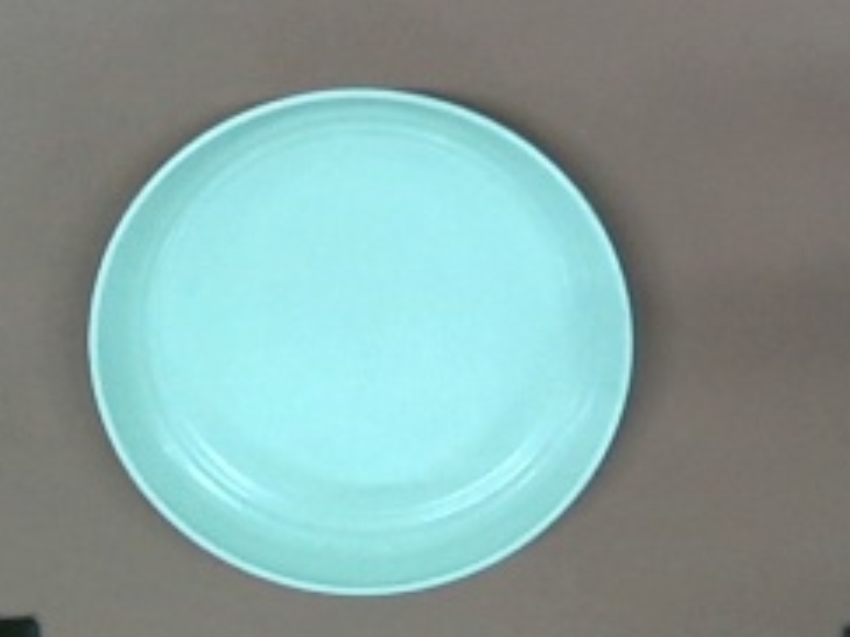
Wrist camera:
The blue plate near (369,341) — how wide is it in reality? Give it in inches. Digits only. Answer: 7.8
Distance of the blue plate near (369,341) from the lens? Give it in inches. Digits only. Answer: 20.5
